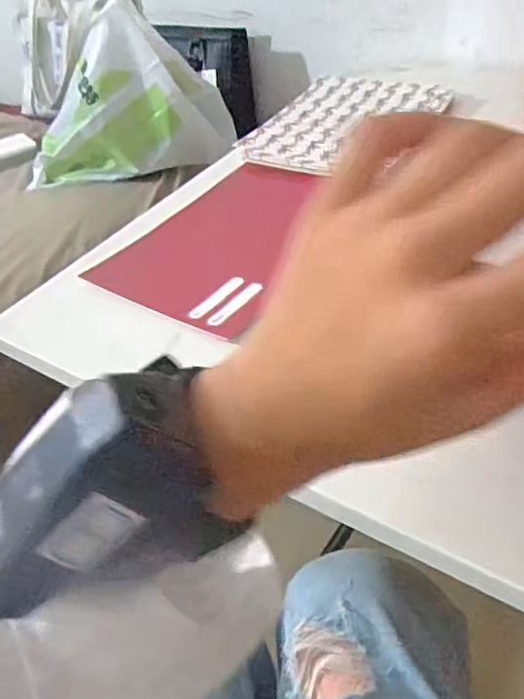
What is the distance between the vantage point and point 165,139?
34.94 inches

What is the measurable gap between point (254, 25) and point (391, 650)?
980 mm

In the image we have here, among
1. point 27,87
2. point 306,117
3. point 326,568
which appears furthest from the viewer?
point 27,87

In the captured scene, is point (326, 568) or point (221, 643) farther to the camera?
point (326, 568)

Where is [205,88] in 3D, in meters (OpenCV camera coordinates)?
(-0.089, -0.411, 0.897)

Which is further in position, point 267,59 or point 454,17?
point 267,59

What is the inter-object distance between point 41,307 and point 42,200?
0.461m

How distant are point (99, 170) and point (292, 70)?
376 millimetres

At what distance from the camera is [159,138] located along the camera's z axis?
0.884 m

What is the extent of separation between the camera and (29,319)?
0.476 meters

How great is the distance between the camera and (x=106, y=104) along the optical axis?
83.8cm

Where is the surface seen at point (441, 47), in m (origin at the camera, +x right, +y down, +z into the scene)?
(0.275, -0.462, 0.871)

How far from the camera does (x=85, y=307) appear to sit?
0.493 meters

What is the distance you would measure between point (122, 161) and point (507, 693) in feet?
3.011

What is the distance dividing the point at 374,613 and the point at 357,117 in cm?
56.7

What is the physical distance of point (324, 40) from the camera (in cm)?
94.1

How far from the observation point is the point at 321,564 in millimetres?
407

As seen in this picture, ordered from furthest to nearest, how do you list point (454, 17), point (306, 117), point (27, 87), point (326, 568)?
point (27, 87)
point (454, 17)
point (306, 117)
point (326, 568)

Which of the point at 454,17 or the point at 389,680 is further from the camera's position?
the point at 454,17

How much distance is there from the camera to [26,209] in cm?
86.6

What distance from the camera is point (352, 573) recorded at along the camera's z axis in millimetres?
392

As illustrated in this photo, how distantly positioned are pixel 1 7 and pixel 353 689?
5.637ft

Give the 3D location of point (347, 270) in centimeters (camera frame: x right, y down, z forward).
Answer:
(2.2, -2.0, 14.7)
